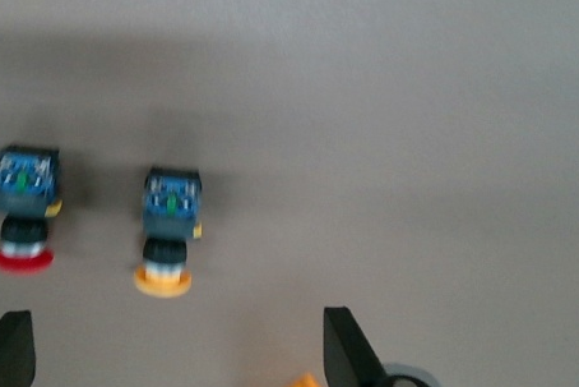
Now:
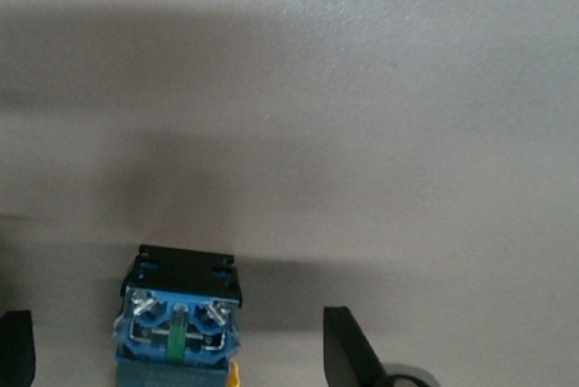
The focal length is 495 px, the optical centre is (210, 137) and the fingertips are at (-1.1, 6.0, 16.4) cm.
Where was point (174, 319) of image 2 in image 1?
[170, 195]
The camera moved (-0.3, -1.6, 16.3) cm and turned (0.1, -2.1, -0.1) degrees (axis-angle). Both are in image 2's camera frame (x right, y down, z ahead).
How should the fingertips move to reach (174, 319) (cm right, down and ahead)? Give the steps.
Same point in image 1: (170, 195)
Lens distortion: small
With the camera's turn undone = (170, 195) rotated by (-0.1, 2.1, 0.1) degrees = (188, 196)
Disparity in y = 196 − 319 = -123 px
Pixels from centre = 196 − 137 = 59 px
Depth = (focal length × move down − pixels from centre × move ahead) ÷ disparity = (495 × (-1.6) − 59 × 16.3) ÷ (-123) = (-792 − 961.7) ÷ (-123) = -1753.7 ÷ (-123) = 14.3 cm
Right of the camera = (x − centre x) × depth ÷ focal length = (174 − 210) × 14.3 ÷ 495 = -1.0 cm
Down from the camera = (y − centre y) × depth ÷ focal length = (319 − 137) × 14.3 ÷ 495 = 5.3 cm
From the fingertips = (right, down, depth) − fingertips = (-1.0, 5.3, 14.3) − (-1.1, 6.0, 16.4) = (0.1, -0.7, -2.1) cm
Between the fingers? yes
